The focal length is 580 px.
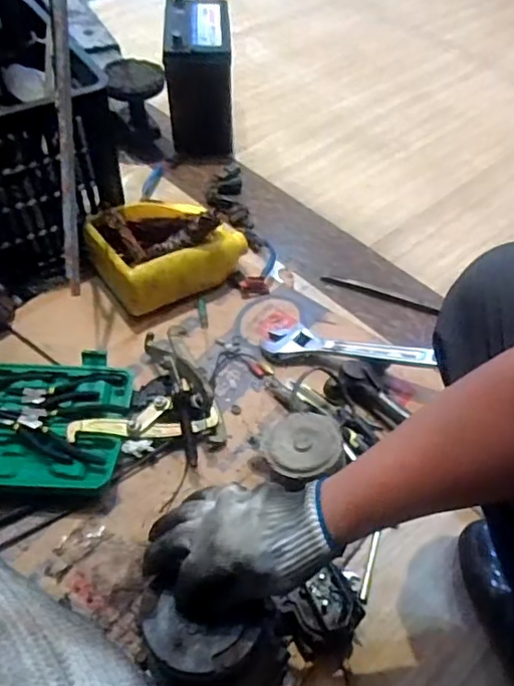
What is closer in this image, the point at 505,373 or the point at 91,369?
the point at 505,373

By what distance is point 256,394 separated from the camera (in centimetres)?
86.5

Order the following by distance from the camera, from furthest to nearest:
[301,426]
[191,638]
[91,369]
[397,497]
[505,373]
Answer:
[91,369], [301,426], [191,638], [397,497], [505,373]

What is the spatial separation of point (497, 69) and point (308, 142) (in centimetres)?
70.9

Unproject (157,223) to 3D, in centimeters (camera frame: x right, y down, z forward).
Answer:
(-15.6, -18.5, 97.3)

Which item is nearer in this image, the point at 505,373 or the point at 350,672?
the point at 505,373

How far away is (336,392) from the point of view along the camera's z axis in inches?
32.90

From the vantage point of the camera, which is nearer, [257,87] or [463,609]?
[463,609]

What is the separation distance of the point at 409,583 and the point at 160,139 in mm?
1028

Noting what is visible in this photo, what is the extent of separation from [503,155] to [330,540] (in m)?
1.199

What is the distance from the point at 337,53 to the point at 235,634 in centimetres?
160.7

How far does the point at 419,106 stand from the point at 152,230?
0.887 m

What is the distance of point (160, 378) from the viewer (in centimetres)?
87.7

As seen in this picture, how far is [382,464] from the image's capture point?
413mm

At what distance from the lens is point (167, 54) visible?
1142mm

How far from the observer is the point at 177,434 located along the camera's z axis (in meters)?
0.796

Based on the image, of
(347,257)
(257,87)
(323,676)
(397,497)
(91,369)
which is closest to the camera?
(397,497)

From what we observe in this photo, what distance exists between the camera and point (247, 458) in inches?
31.07

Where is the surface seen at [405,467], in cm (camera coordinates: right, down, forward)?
(10.7, 9.0, 40.4)

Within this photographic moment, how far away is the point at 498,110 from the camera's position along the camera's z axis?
1.511 m

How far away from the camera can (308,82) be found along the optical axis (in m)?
1.547

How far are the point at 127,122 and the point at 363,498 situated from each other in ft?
3.543

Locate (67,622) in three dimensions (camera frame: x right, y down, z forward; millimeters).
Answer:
(-38, 57, 115)
